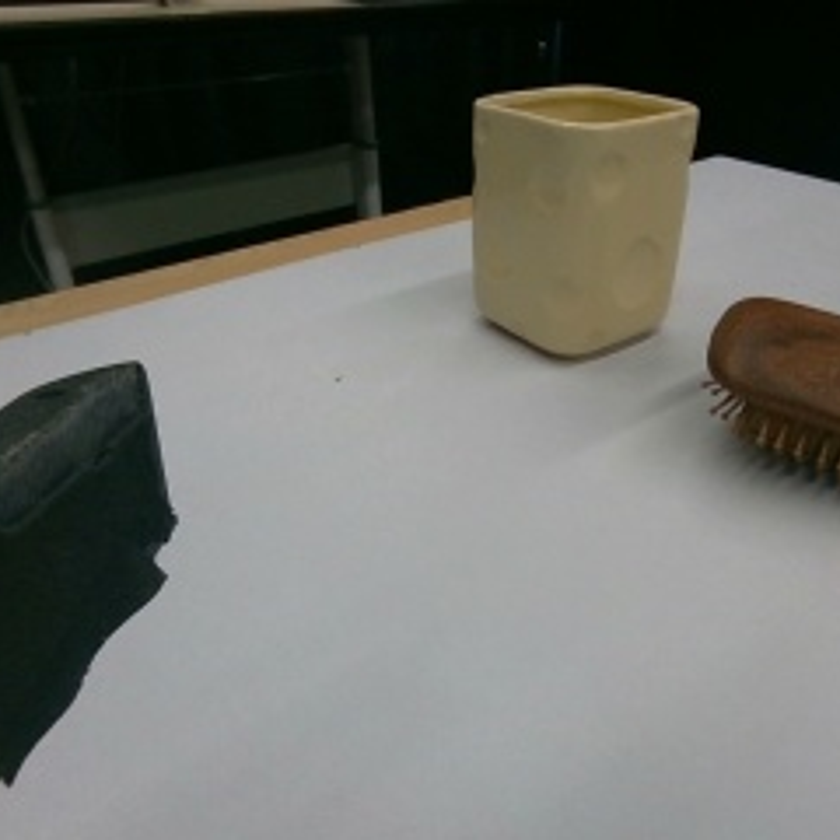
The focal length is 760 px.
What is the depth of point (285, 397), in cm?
33.8
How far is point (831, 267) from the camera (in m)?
0.479
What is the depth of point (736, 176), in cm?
66.1
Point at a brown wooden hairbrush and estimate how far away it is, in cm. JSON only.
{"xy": [827, 383], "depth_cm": 26.2}
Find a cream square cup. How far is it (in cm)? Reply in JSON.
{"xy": [582, 148], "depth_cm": 30.8}
